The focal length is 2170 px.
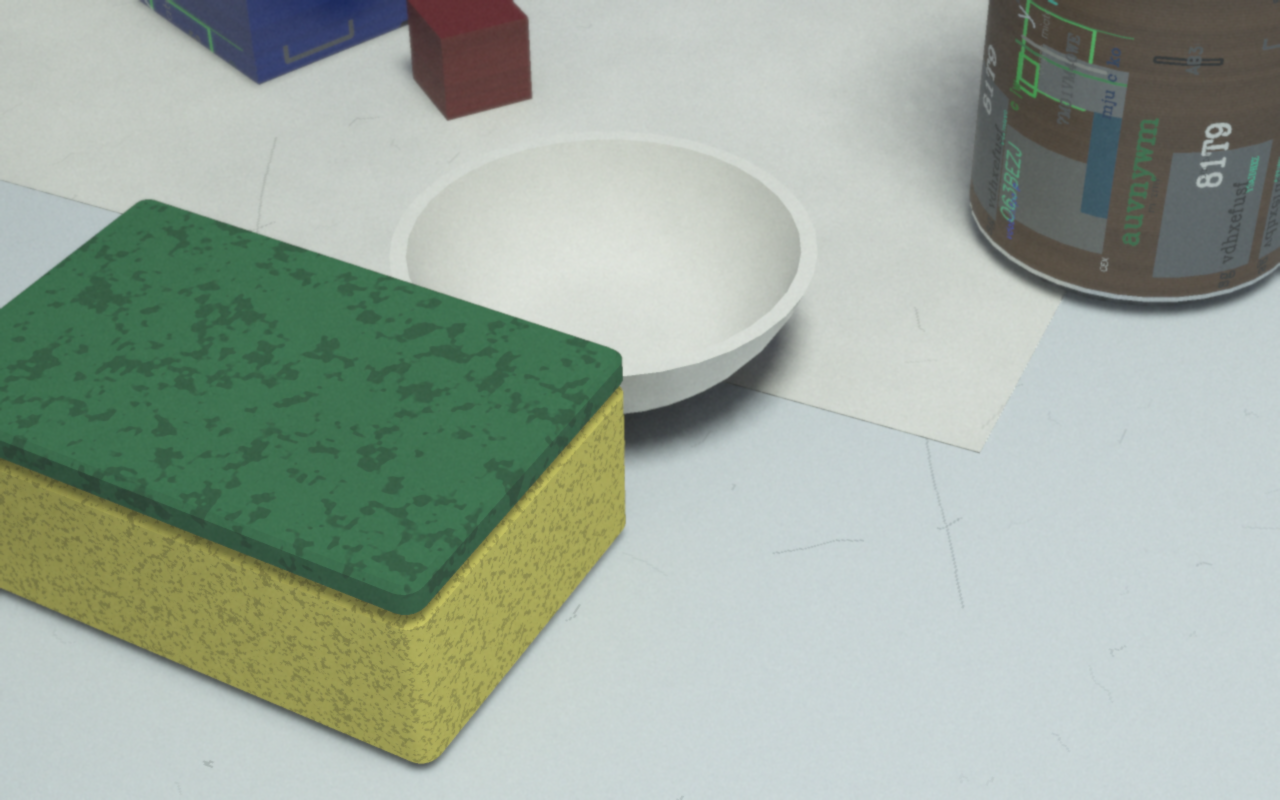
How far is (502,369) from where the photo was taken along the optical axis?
348 millimetres

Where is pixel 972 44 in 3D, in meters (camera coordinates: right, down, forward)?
(0.077, -0.082, 0.503)

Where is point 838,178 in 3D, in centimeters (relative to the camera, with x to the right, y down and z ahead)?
(4.2, -4.7, 46.0)

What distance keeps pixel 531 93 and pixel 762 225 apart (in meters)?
0.09

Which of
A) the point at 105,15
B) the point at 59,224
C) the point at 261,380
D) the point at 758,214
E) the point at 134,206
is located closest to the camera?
the point at 261,380

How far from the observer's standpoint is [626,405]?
381mm

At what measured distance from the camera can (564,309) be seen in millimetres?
418

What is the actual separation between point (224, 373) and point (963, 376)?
140 millimetres

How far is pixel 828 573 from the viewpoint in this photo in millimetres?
366

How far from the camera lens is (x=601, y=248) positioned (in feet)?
1.41

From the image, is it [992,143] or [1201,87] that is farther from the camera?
[992,143]

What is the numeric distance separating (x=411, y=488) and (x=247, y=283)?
0.06m

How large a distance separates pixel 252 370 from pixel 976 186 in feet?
0.53

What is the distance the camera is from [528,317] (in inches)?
16.38

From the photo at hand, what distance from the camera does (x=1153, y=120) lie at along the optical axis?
39.3 centimetres

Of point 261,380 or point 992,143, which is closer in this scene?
point 261,380

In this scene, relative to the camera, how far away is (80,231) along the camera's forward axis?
0.45m
